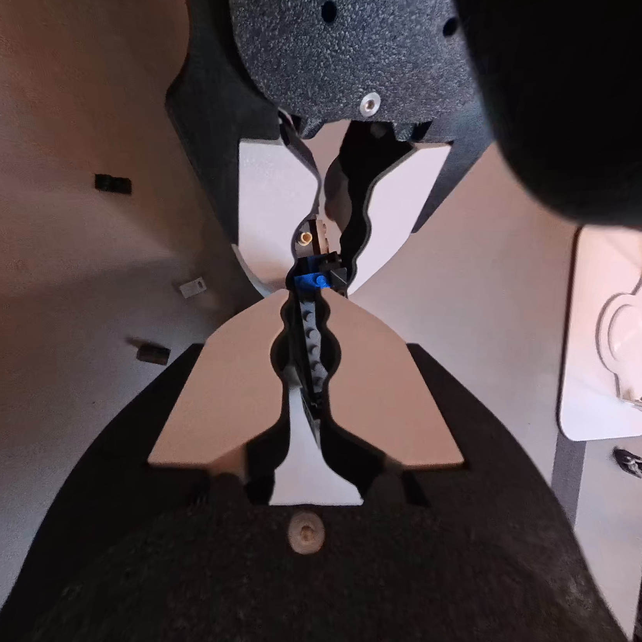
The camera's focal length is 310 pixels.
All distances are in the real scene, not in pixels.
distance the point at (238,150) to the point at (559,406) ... 38 cm
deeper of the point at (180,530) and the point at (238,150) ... The point at (238,150)
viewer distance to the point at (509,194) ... 29 cm
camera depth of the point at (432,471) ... 6 cm
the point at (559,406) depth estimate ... 33 cm
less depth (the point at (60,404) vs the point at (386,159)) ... The point at (386,159)
